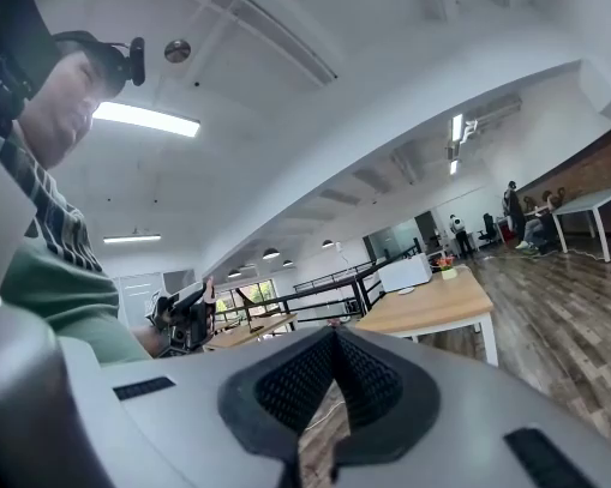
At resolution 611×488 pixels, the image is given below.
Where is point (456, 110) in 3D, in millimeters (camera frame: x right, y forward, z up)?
(1345, 1084, 1262)

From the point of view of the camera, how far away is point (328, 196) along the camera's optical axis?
617.4 cm

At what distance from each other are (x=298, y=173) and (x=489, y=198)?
253.63 inches

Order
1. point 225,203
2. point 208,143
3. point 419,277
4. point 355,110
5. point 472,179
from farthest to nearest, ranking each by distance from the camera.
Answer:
point 472,179 → point 225,203 → point 208,143 → point 355,110 → point 419,277

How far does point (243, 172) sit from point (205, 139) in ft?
2.93

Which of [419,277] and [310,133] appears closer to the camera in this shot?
[419,277]

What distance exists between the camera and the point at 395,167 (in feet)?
16.20

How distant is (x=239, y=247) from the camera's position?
3.67m

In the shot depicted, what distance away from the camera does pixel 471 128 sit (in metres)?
2.22

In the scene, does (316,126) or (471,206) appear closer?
(316,126)

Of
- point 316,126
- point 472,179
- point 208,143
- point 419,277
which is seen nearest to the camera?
point 419,277

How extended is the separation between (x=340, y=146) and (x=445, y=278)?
5.737 ft

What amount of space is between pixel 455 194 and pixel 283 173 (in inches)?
236.64

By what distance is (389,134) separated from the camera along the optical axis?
1490mm

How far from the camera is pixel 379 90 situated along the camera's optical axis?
1.50 meters

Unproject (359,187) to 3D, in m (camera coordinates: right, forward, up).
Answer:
(1.902, 6.136, 2.045)

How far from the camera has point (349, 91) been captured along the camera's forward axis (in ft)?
5.70

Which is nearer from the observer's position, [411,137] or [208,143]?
[411,137]

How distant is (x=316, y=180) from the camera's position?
2.13 metres

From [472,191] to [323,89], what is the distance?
19.674 feet

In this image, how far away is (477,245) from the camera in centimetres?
448.1

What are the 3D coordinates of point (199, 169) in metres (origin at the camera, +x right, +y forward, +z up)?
(-2.154, 3.338, 1.461)

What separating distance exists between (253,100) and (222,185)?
2165mm
